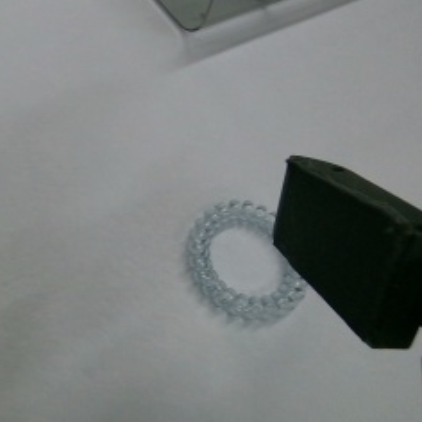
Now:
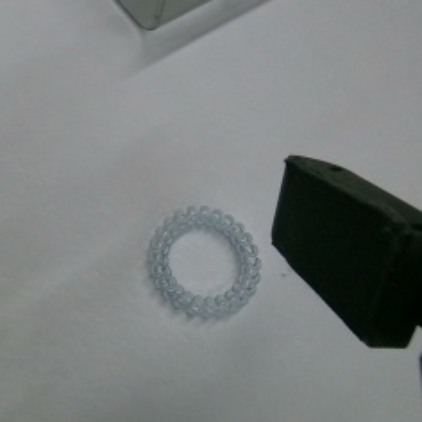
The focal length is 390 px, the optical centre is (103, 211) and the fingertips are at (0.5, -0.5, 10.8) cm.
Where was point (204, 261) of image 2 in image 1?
[247, 260]
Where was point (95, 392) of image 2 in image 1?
[120, 394]
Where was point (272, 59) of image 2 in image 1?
[313, 71]
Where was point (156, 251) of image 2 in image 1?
[197, 241]
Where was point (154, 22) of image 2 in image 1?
[200, 22]
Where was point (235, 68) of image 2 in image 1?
[276, 75]
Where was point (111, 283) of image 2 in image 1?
[145, 273]
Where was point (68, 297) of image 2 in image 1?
[96, 284]
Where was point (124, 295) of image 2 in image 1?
[158, 288]
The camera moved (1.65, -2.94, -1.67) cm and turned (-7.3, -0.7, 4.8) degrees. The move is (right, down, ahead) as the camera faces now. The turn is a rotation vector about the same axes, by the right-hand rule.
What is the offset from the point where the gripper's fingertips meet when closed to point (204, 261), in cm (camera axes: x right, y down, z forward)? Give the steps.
In image 1: (247, 260)
Lens distortion: small
With the camera's turn undone = (247, 260) rotated by (7.3, 0.7, -4.8) degrees = (253, 198)
Shift in y = 198 - 261 = -63 px
Pixels from centre = 198 - 211 = -13 px
Depth = (focal length · move down - pixels from centre · move ahead) / shift = (390 · (-2.94) - (-13) · (-1.67)) / (-63) = (-1146.6 - 21.71) / (-63) = -1168.31 / (-63) = 18.5 cm
Right of the camera = (x - centre x) · depth / focal length = (204 - 103) · 18.5 / 390 = 4.8 cm
Down from the camera = (y - centre y) · depth / focal length = (261 - 211) · 18.5 / 390 = 2.4 cm
Offset = (right, down, depth) - fingertips = (4.8, 2.4, 18.5) - (0.5, -0.5, 10.8) = (4.3, 2.9, 7.7) cm
Between the fingers? no
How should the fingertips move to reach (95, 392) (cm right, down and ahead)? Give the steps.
In image 1: (120, 394)
Lens distortion: small
With the camera's turn undone = (120, 394) rotated by (7.3, 0.7, -4.8) degrees = (136, 335)
Shift in y = 335 - 392 = -57 px
Pixels from centre = 335 - 211 = 124 px
Depth = (focal length · move down - pixels from centre · move ahead) / shift = (390 · (-2.94) - 124 · (-1.67)) / (-57) = (-1146.6 - (-207.08)) / (-57) = -939.52 / (-57) = 16.5 cm
Right of the camera = (x - centre x) · depth / focal length = (95 - 103) · 16.5 / 390 = -0.3 cm
Down from the camera = (y - centre y) · depth / focal length = (392 - 211) · 16.5 / 390 = 7.7 cm
Offset = (right, down, depth) - fingertips = (-0.3, 7.7, 16.5) - (0.5, -0.5, 10.8) = (-0.8, 8.2, 5.7) cm
Between the fingers? no
